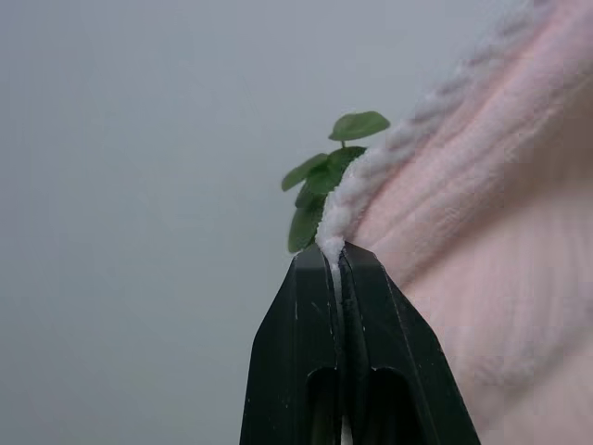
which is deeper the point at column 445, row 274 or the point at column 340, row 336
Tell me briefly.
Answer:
The point at column 445, row 274, I'd say.
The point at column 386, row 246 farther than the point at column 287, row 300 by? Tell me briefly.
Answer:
Just about 2.7 cm.
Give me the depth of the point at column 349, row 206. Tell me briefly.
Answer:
Roughly 9.4 cm.
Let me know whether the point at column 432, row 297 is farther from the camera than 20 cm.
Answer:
No.
